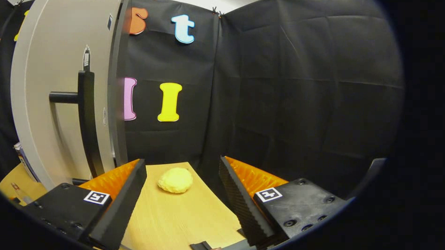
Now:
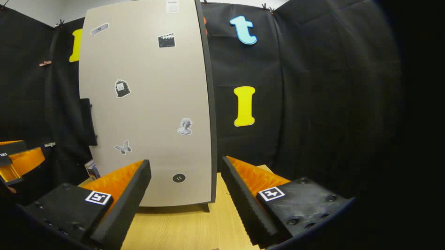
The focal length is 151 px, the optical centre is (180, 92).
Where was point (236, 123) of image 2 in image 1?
[159, 118]
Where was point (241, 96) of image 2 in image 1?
[167, 92]
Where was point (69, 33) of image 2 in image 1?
[22, 13]
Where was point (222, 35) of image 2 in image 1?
[159, 30]
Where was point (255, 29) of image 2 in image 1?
[195, 30]
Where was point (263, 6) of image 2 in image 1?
[213, 9]
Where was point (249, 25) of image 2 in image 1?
[191, 24]
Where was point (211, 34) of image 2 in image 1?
[149, 29]
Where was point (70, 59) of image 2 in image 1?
[15, 38]
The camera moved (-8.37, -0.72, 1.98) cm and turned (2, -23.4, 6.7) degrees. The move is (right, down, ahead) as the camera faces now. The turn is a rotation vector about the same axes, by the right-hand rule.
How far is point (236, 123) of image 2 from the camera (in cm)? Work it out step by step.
In image 1: (159, 118)
Lens distortion: too large to triangulate
Estimated depth ~ 95.6 cm
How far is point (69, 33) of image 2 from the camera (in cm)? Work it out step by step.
In image 1: (22, 13)
Lens distortion: too large to triangulate
Estimated depth ~ 81.6 cm
